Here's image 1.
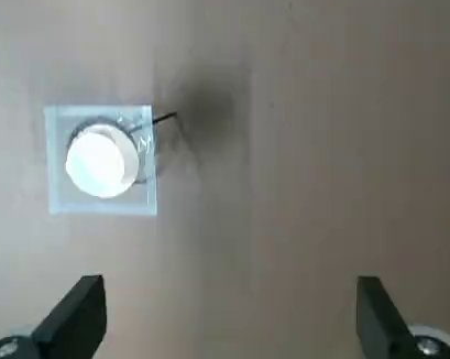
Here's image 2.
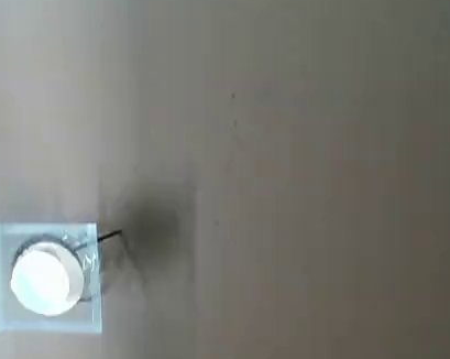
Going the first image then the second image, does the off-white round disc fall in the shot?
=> Yes.
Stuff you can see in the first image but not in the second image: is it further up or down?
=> Down.
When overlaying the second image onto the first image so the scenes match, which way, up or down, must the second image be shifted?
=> Up.
